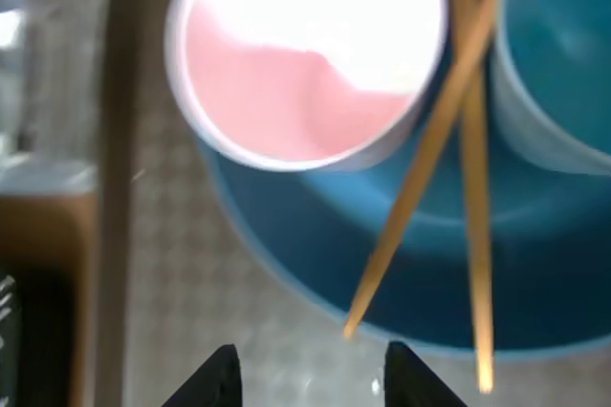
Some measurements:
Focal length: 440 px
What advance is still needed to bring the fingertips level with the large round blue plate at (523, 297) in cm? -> approx. 6.0 centimeters
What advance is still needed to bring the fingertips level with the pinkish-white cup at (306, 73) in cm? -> approx. 6.5 centimeters
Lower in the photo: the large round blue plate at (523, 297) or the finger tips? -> the finger tips
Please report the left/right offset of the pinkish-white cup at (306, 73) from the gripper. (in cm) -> right 0.1 centimeters
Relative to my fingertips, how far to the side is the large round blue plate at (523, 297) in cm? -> right 7.9 centimeters
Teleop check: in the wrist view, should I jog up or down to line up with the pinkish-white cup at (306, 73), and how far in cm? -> up 5.6 centimeters
